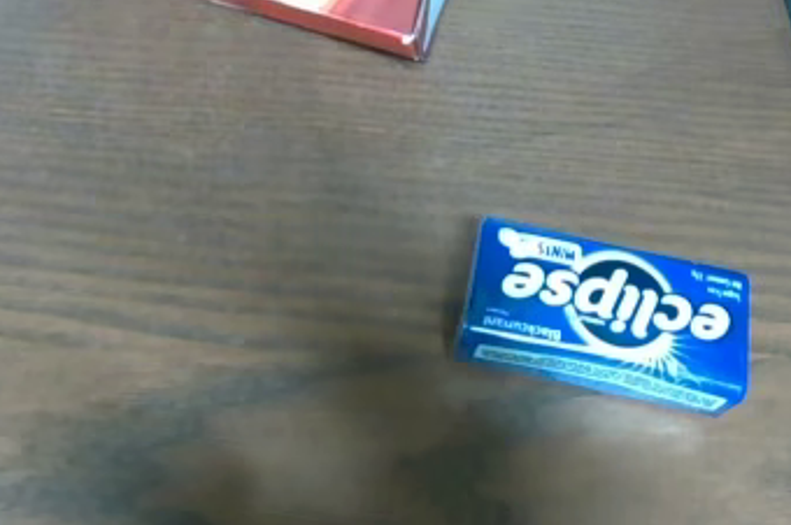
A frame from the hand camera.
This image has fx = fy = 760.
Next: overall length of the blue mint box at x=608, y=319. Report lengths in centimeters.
7.5
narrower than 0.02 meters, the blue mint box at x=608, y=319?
Nope.
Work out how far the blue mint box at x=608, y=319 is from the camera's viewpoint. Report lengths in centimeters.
19.8
